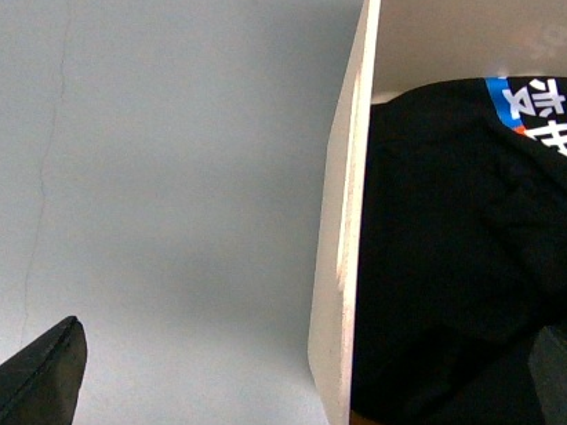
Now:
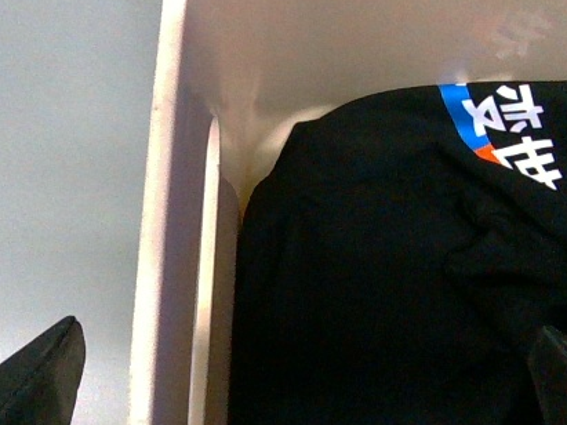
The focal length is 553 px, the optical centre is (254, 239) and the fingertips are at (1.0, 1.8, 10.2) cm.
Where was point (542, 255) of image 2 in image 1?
[559, 208]
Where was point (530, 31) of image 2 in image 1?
[558, 39]
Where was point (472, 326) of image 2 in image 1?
[501, 258]
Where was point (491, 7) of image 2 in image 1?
[530, 22]
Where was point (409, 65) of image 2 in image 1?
[462, 62]
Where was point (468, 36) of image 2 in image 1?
[510, 42]
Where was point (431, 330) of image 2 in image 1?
[470, 259]
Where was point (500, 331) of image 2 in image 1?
[522, 263]
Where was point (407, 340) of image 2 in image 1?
[452, 264]
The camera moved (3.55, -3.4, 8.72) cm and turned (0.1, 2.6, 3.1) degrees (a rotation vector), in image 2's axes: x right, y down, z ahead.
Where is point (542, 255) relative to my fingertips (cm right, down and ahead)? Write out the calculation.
Match in image 1: (559, 208)
Lens distortion: small
Corrected for the turn = (559, 208) rotated by (-0.1, -2.6, -3.1) degrees = (525, 194)
Disparity in y = 194 - 255 = -61 px
Pixels from centre = 194 - 239 = -45 px
Depth = (focal length * move down - pixels from centre * move ahead) / disparity = (553 * (-3.4) - (-45) * 8.72) / (-61) = (-1880.2 - (-392.4)) / (-61) = -1487.8 / (-61) = 24.4 cm
Right of the camera ~ 12.9 cm
Down from the camera ~ 0.7 cm
Offset = (right, down, depth) - fingertips = (12.9, 0.7, 24.4) - (1.0, 1.8, 10.2) = (11.9, -1.1, 14.2) cm
Between the fingers? no
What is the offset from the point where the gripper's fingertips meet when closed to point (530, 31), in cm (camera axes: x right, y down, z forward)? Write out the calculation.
Match in image 1: (558, 39)
Lens distortion: small, but the shift is too small to rely on once the turn is undone
Depth by eye ~ 21.9 cm
Right of the camera ~ 11.1 cm
Down from the camera ~ -8.3 cm
Offset = (right, down, depth) - fingertips = (11.1, -8.3, 21.9) - (1.0, 1.8, 10.2) = (10.1, -10.1, 11.7) cm
Between the fingers? no
